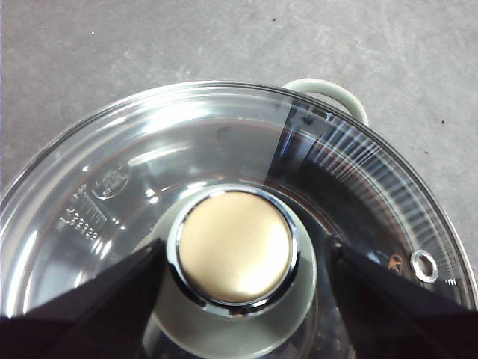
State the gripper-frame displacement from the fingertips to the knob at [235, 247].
The fingertips will meet the knob at [235, 247] after a gripper-frame move of 0.3 cm left, 0.8 cm up and 1.2 cm back.
